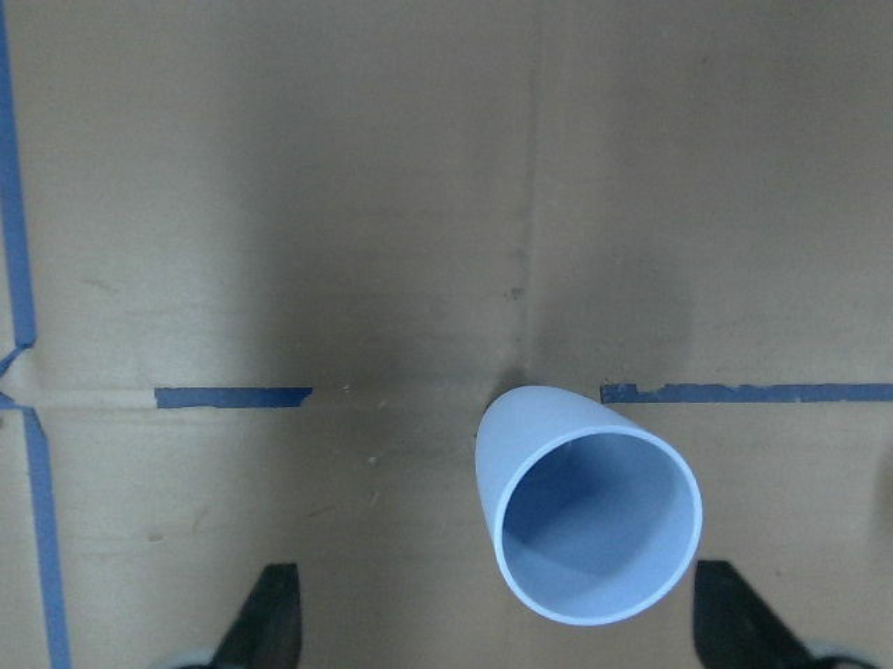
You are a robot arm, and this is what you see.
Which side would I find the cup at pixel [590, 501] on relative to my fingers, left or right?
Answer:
right
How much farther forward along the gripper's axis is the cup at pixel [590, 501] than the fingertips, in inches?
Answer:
5.8 inches
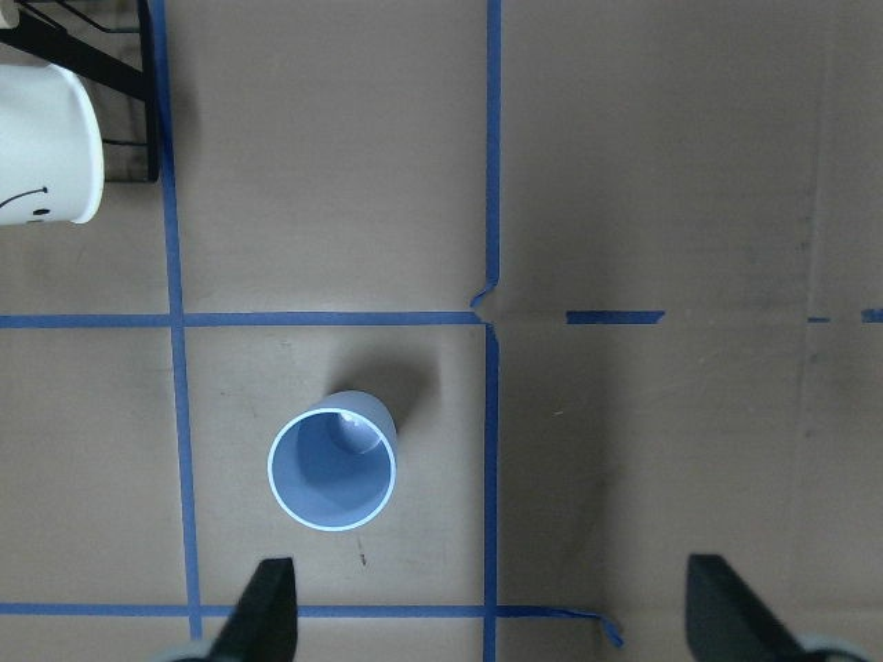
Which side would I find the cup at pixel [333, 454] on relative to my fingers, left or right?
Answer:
left
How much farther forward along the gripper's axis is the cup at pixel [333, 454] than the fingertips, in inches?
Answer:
12.6 inches
